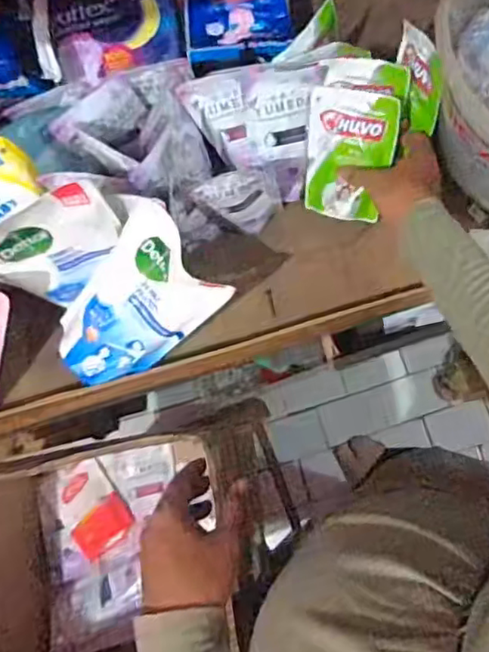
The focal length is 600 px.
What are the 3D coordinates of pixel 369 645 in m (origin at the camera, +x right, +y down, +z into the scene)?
(0.071, 0.172, 0.347)

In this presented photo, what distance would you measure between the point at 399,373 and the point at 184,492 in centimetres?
94.4

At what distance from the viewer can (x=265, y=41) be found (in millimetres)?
638

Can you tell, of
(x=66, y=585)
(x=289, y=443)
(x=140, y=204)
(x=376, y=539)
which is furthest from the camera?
(x=289, y=443)

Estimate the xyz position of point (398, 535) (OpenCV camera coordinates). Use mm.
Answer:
(108, 141, 422)

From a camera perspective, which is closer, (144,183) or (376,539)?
(376,539)

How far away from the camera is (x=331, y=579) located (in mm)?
408

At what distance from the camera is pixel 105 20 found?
66.7 centimetres

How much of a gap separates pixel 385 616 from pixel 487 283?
0.256 meters

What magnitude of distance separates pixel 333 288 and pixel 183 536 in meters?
0.320

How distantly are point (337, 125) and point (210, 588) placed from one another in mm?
441

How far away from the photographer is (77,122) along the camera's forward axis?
59.3 centimetres

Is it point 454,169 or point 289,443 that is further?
point 289,443

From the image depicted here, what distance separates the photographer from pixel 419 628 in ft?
1.123

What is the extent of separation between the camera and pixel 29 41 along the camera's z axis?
622 millimetres

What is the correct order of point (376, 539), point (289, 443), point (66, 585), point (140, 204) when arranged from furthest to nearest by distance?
point (289, 443), point (66, 585), point (140, 204), point (376, 539)

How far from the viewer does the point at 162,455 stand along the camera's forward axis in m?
0.992

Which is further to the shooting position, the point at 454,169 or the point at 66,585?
the point at 66,585

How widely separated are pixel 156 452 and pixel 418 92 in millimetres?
671

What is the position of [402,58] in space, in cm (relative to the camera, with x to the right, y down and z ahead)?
(17.1, -29.2, 60.9)

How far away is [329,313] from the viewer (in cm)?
69.3

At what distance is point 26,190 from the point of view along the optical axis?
59.6 cm

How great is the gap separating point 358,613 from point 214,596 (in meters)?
0.126
